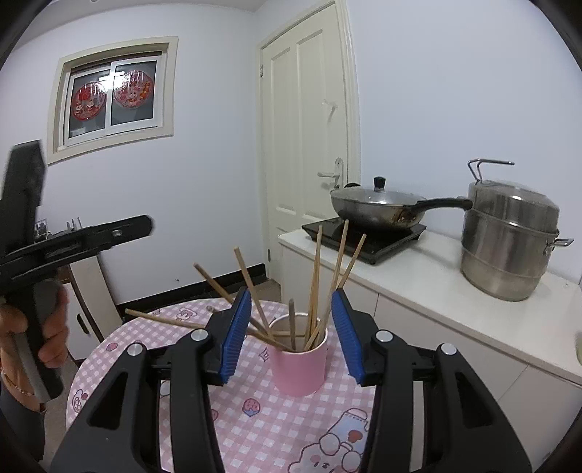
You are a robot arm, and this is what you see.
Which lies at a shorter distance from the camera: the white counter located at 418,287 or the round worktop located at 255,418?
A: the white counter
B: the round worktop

B

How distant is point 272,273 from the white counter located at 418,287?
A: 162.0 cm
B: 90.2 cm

A

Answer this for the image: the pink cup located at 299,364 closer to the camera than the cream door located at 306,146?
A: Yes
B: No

A

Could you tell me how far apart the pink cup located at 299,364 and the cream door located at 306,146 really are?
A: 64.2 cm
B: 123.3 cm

B

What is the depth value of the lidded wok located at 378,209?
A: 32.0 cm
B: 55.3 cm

B

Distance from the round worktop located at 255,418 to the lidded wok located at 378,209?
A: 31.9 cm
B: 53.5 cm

B

